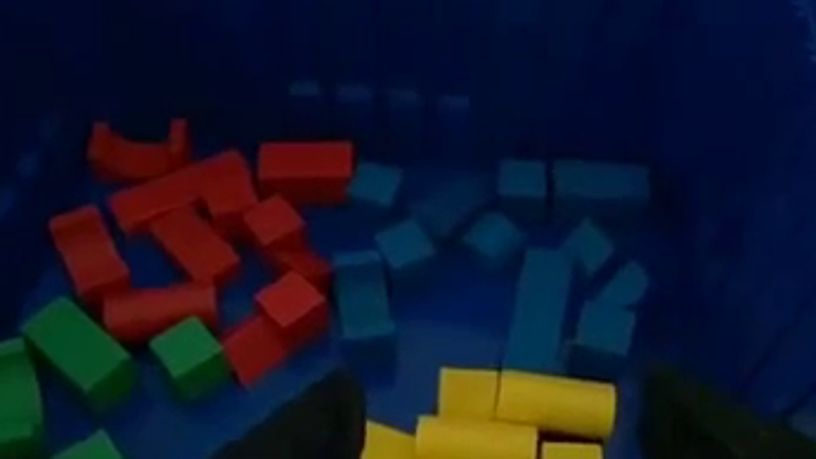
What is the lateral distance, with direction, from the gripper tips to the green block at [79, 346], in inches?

8 in to the left.

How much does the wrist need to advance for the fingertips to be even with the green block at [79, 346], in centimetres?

Approximately 27 cm.

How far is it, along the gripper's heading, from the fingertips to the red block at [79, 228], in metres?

0.35 m forward.

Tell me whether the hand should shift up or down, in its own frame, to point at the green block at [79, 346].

Shift down.

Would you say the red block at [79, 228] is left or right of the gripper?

Easy: left.

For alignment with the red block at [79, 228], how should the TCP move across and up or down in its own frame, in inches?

Go 9 in to the left and 3 in down.

